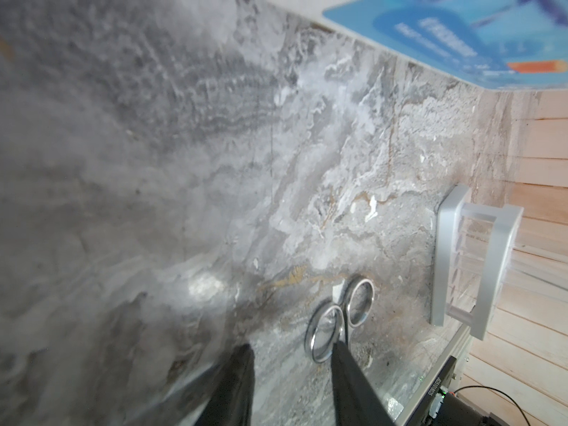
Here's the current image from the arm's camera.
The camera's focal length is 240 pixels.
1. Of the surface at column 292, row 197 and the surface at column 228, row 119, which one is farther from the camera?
The surface at column 292, row 197
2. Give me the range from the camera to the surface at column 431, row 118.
153 mm
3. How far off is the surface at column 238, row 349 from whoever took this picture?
92 mm
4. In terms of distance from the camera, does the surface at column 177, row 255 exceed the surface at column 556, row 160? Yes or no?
No
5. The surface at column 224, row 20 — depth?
64 mm
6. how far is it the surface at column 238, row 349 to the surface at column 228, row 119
78 mm
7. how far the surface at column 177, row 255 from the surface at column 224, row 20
61 mm
